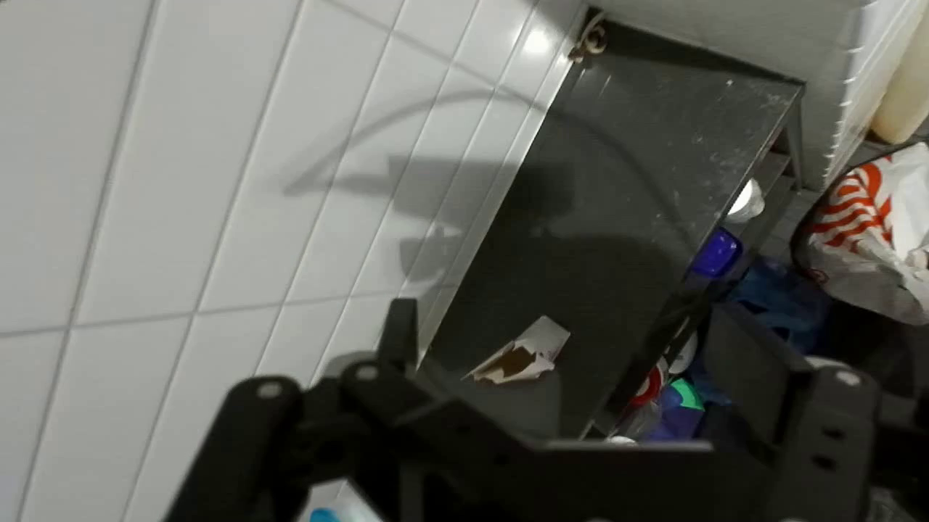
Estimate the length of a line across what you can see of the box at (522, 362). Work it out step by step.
Real size ≈ 4.4 cm
Opposite edges: (508, 343), (535, 379)
Apparent size = √((535 - 508)² + (379 - 343)²) = 45 px
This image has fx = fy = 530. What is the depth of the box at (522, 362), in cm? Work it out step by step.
Distance = focal length · real size / apparent size = 530 · 4.4 / 45 = 51.8 cm
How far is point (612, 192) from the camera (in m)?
0.546
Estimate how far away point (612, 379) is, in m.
0.532
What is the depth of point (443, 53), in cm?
42.3
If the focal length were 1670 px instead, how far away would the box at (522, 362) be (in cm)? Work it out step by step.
Distance = focal length · real size / apparent size = 1670 · 4.4 / 45 = 163.3 cm
